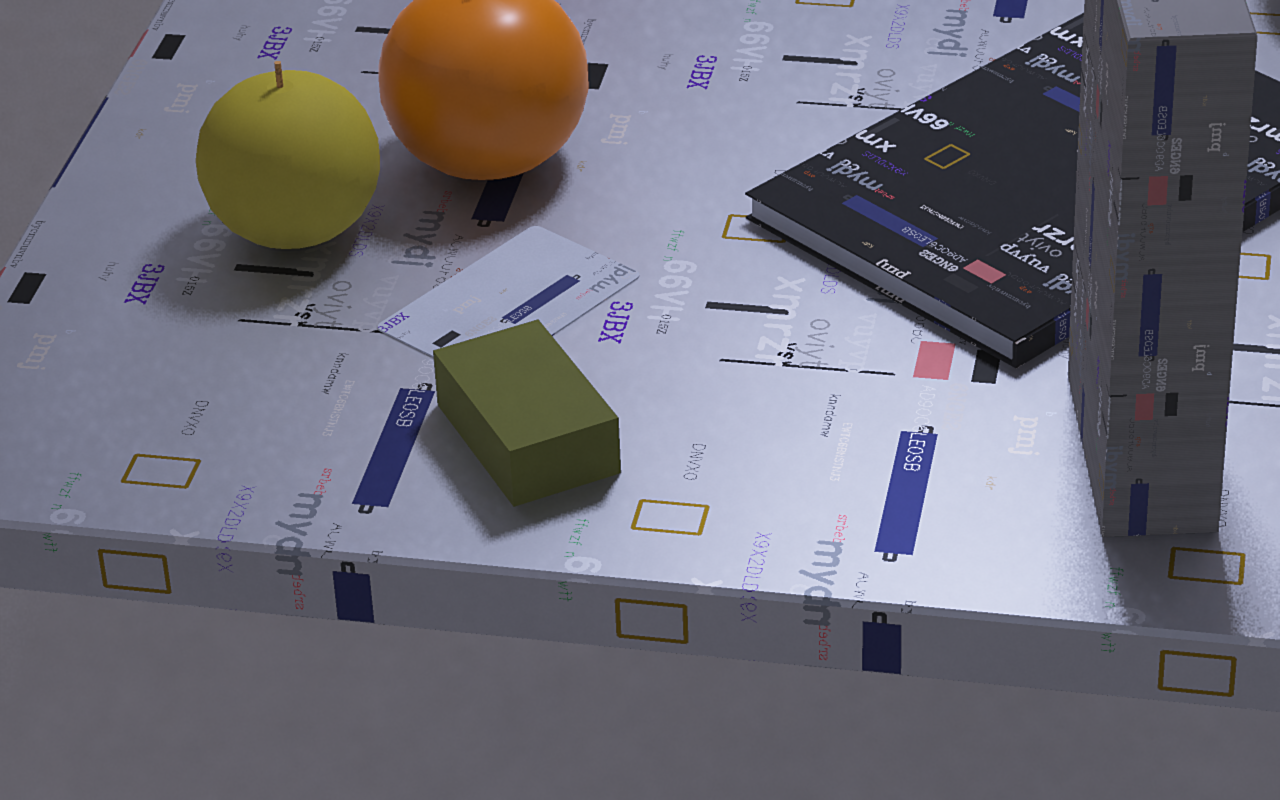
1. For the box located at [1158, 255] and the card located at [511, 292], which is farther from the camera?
The card
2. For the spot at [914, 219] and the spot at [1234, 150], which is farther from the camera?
The spot at [914, 219]
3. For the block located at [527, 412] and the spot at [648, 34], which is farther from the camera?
The spot at [648, 34]
